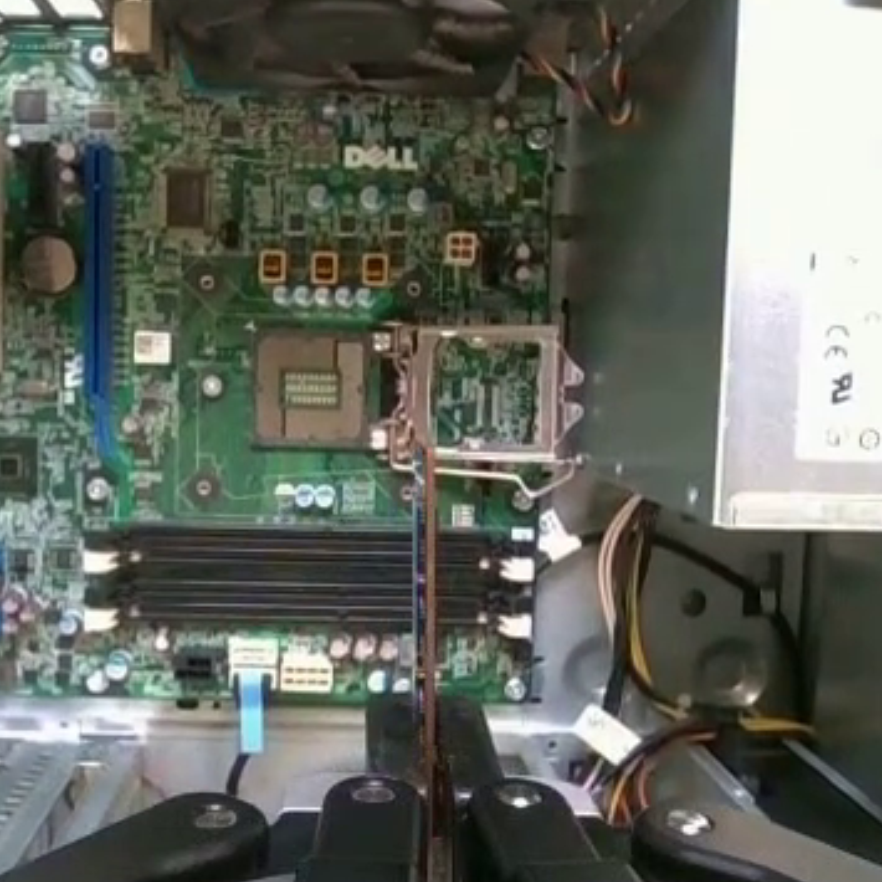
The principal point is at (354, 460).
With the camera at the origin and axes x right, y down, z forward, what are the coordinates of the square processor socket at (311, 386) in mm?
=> (-16, -27, 361)
